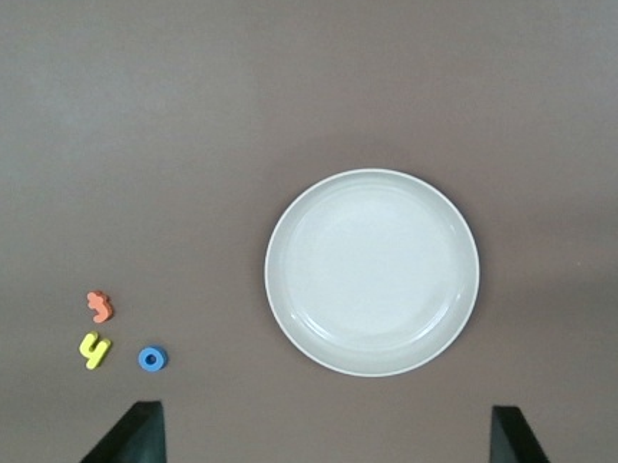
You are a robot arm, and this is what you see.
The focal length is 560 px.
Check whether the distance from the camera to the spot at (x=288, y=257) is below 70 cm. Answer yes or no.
Yes.

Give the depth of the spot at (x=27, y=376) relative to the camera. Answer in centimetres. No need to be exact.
60 cm.

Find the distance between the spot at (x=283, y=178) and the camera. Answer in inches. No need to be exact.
21 in.

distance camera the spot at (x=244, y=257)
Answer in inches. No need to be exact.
22 in.

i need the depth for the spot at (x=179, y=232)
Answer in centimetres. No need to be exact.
55 cm.

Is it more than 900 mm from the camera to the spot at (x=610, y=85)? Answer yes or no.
No.

